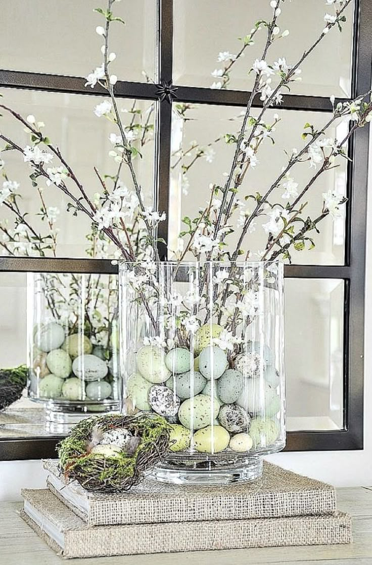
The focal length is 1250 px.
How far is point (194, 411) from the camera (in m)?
1.25
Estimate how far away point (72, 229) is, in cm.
141.9
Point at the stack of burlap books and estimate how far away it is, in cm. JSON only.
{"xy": [186, 516], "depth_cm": 119.3}
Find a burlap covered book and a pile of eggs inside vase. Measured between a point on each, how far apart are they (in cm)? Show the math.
Burlap covered book: at (172, 532), depth ~ 118.5 cm
Pile of eggs inside vase: at (210, 394), depth ~ 125.6 cm
Difference in the image plane ~ 12.9 cm
Depth difference = 125.6 - 118.5 = 7.1 cm
Total distance = sqrt(difference in the image plane**2 + depth difference**2) = sqrt(12.9**2 + 7.1**2) = 14.7 cm
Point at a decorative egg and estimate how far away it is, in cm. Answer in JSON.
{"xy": [186, 384], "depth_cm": 125.5}
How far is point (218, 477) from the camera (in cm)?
126.7
